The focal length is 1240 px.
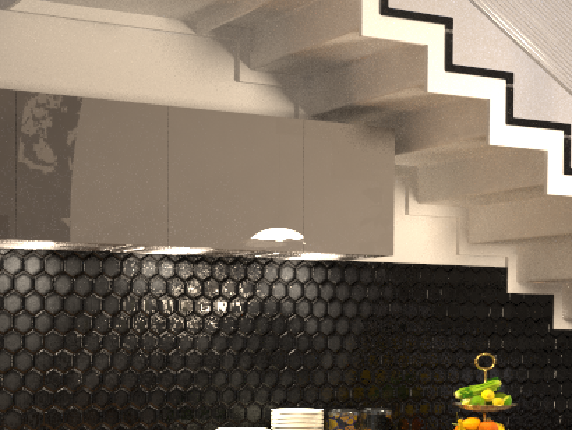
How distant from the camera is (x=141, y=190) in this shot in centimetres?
462

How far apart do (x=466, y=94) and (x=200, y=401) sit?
1.60 metres

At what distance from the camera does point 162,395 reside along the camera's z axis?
4965mm

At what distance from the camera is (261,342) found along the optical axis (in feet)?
17.2

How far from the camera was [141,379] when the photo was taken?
4.92 m

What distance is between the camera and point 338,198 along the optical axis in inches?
200

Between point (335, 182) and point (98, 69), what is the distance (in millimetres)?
1048

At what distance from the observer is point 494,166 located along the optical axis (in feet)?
17.4

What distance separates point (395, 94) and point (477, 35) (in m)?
1.19

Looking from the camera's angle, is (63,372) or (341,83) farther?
(341,83)

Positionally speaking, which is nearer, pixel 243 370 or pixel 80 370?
pixel 80 370

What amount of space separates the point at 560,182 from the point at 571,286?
48.8 inches

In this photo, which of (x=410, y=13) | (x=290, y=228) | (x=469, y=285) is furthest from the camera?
(x=469, y=285)

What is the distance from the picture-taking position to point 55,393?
4722 mm

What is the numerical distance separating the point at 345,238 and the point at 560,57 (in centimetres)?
106

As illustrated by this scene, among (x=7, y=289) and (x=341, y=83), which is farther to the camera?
(x=341, y=83)

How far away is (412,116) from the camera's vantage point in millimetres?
5319

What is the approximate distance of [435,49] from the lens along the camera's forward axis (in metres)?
4.72

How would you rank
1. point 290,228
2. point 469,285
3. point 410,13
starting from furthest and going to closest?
1. point 469,285
2. point 290,228
3. point 410,13

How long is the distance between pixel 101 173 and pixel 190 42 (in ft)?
2.96

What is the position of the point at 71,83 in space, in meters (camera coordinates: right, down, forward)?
(-0.84, -0.51, 4.90)

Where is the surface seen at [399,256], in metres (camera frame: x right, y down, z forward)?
(0.51, 0.19, 5.68)

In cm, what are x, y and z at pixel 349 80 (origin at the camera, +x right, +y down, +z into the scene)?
(25, -54, 520)
